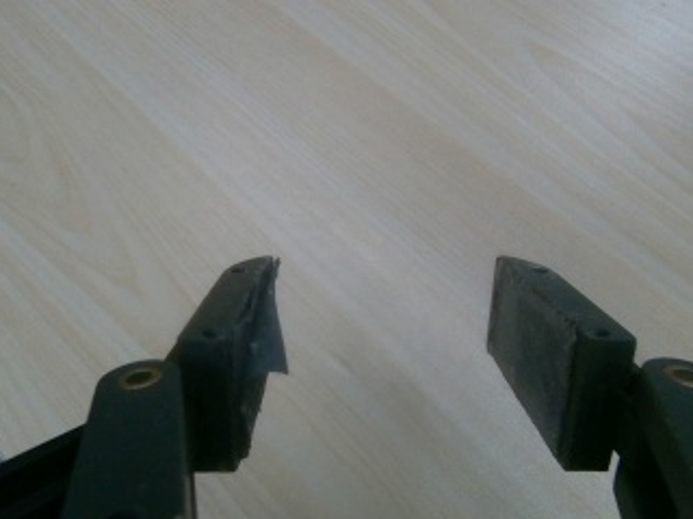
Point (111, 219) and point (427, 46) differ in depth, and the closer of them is point (111, 219).
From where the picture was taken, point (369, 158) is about nineteen centimetres away.
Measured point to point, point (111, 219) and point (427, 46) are sixteen centimetres apart.
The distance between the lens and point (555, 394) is eight centimetres.
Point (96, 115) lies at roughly twenty centimetres from the camera.
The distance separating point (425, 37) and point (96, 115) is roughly fifteen centimetres.
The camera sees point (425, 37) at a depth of twenty-two centimetres.
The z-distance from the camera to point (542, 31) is twenty-two centimetres.
